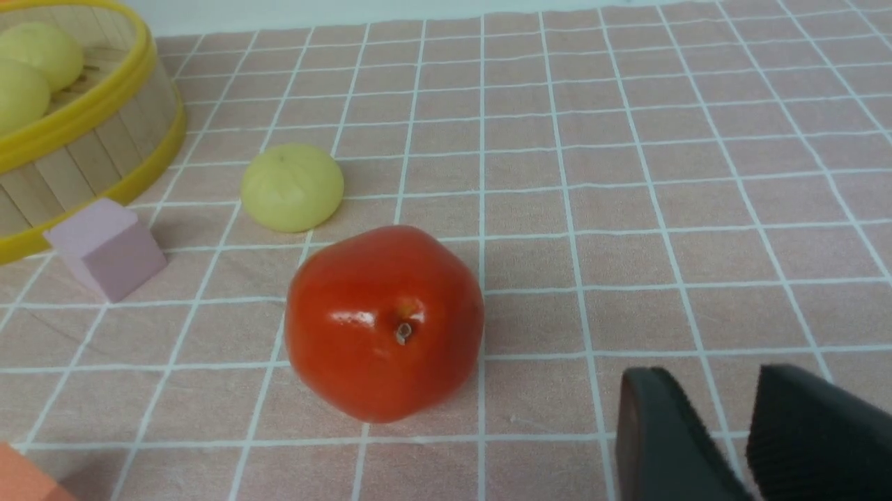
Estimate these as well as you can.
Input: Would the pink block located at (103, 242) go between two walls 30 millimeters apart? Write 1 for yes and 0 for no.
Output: 0
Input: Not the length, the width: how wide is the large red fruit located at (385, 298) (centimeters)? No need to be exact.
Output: 8 centimeters.
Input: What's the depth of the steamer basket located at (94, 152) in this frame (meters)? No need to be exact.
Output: 0.36 meters.
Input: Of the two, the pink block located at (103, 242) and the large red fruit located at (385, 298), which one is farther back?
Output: The pink block.
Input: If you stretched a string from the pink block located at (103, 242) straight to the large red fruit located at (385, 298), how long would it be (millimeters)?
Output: 173 millimeters.
